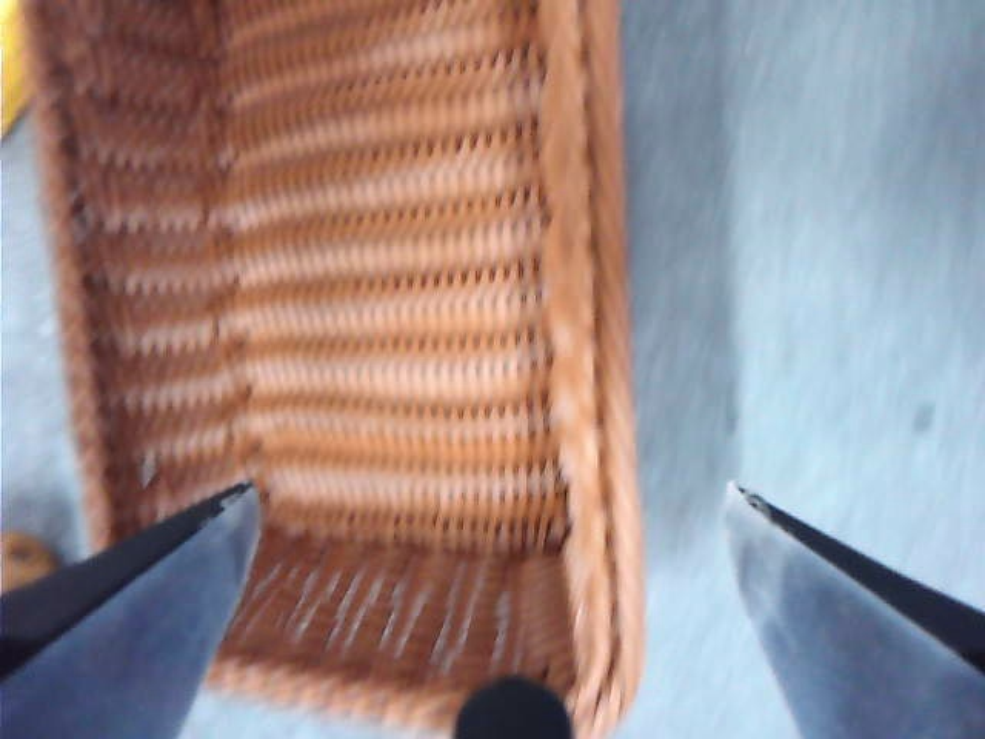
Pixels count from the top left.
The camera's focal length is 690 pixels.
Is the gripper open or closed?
Open
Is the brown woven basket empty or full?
Empty, as far as visible
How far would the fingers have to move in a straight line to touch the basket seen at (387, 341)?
5.9 in
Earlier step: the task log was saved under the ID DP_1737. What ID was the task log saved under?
DP_1737
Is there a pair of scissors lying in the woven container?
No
